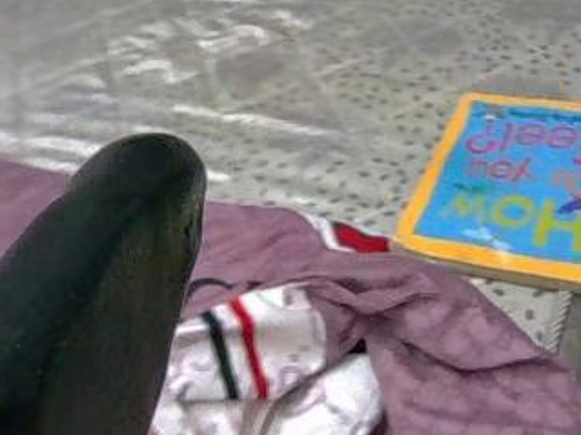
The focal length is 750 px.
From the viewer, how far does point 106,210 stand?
82mm

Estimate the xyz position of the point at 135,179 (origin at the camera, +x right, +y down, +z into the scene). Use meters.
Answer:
(-0.018, -0.005, 0.089)

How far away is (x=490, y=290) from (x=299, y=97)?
0.939 ft

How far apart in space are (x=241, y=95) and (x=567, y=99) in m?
0.305

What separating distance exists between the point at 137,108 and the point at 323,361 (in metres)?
0.408

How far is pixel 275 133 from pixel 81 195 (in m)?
0.586

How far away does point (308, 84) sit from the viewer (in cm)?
70.7

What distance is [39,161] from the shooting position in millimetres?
718

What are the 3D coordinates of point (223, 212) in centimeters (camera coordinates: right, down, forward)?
(-4.8, -0.5, 56.3)

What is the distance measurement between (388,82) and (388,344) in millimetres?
322

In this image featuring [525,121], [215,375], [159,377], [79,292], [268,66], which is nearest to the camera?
[79,292]

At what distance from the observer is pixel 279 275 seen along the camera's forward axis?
51.1cm

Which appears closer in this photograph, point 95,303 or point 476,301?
point 95,303

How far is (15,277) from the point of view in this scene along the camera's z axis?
7.2 cm

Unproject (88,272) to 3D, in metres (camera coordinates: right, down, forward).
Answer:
(-0.018, 0.005, 0.073)

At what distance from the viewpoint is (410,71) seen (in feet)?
2.250

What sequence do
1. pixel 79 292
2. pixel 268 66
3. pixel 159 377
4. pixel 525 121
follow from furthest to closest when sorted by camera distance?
pixel 268 66 → pixel 525 121 → pixel 159 377 → pixel 79 292

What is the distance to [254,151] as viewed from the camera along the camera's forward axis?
2.146 ft

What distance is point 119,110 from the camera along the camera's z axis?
74.9cm

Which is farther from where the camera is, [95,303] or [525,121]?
[525,121]

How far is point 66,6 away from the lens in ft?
3.111

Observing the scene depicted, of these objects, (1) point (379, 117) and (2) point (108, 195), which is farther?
(1) point (379, 117)

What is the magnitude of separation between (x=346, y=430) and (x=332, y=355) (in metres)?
0.040
